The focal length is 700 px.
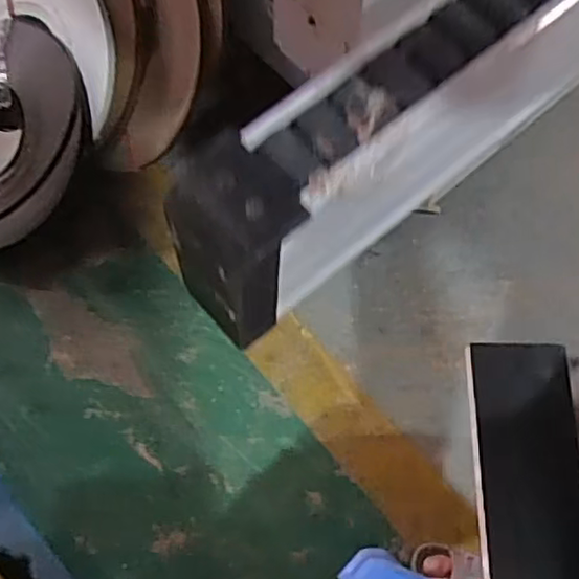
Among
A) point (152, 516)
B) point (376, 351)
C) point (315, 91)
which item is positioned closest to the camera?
point (315, 91)

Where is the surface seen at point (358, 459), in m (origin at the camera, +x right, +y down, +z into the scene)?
(0.108, 0.264, 1.083)

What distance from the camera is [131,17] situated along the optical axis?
109.1 centimetres

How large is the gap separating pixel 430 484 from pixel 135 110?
76.0 cm

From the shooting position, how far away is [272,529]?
103.6 cm

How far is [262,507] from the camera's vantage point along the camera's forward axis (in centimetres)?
104.7

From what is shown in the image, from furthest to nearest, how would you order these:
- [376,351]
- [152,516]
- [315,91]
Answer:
1. [376,351]
2. [152,516]
3. [315,91]

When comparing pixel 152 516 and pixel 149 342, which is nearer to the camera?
pixel 152 516

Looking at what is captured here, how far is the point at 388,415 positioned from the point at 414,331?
0.148 metres

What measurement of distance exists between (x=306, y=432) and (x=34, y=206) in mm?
573

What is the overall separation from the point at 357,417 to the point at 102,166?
58.5 cm

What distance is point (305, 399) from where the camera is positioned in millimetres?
1106

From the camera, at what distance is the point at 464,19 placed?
0.283m

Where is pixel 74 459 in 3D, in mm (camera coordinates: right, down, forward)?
(-333, 263, 1063)

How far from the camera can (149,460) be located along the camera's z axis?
1.063 m

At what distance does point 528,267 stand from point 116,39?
77.1 centimetres

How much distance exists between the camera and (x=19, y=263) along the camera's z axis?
114.6 cm

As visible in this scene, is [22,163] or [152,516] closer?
[152,516]

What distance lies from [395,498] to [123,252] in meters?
0.594

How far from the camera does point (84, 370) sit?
1.118 metres

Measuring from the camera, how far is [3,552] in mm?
870

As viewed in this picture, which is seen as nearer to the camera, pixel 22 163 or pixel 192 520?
pixel 192 520

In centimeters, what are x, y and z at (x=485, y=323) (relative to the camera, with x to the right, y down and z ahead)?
(32.8, 5.7, 118.9)
